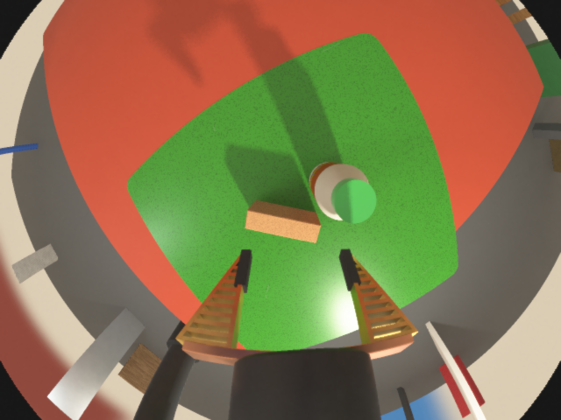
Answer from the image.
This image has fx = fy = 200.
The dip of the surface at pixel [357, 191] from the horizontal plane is 0 deg.
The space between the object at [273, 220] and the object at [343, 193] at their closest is 2cm.
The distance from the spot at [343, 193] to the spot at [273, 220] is 9cm.
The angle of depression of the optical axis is 74 deg.
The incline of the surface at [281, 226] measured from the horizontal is 0 deg.
